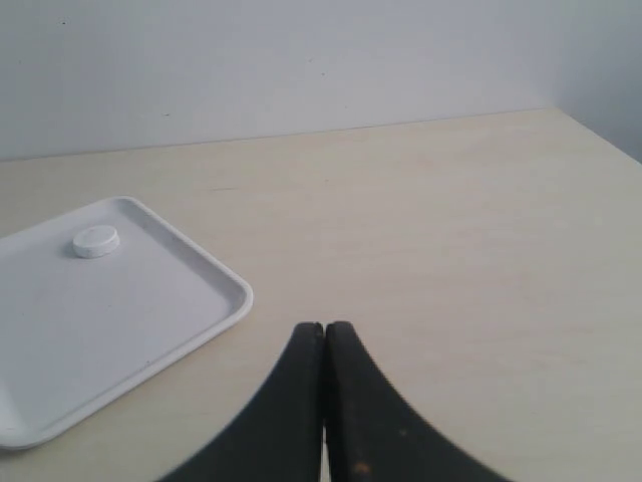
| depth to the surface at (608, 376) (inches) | 13.2 |
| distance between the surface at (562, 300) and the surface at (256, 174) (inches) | 14.2 |
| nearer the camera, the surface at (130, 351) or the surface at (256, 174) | surface at (130, 351) |
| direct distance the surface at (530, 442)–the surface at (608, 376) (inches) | 3.3 |
